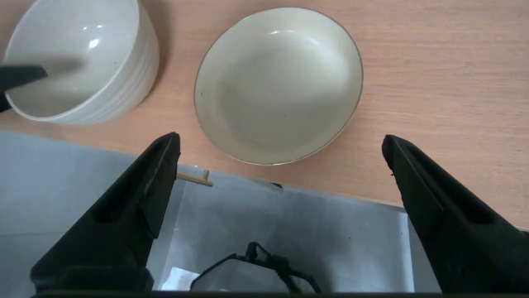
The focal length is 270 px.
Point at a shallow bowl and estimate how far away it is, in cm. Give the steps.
Position in the image: (278, 83)
Endpoints: (194, 86), (362, 86)
Apparent span = 362 - 194 = 168 px
True span ≈ 14.9 cm
Distance = focal length × true span / apparent span = 270 × 14.9 / 168 = 23.9 cm
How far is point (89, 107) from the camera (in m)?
0.21
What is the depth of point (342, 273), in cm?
88.9
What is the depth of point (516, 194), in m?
0.19
